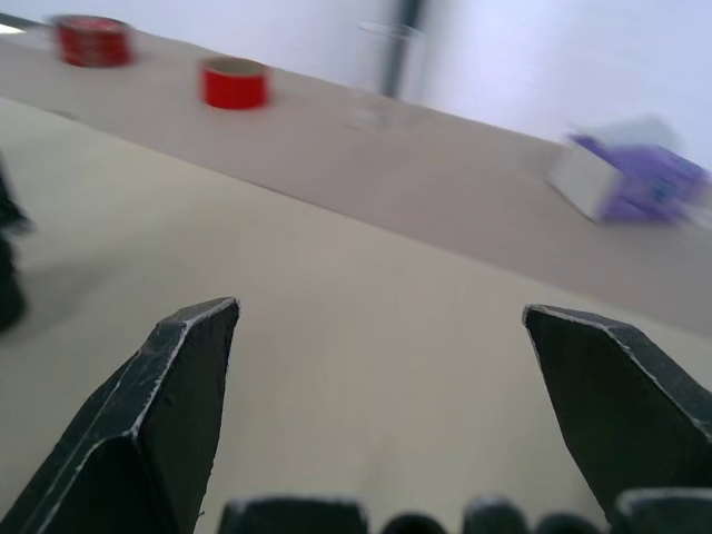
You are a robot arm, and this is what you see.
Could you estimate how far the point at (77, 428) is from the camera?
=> ~0.058 m
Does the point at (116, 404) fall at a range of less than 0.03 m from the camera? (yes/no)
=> No
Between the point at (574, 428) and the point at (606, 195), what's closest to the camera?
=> The point at (574, 428)
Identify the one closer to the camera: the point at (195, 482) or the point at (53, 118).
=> The point at (195, 482)
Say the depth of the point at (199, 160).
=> ~0.440 m
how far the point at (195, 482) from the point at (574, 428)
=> ~0.070 m
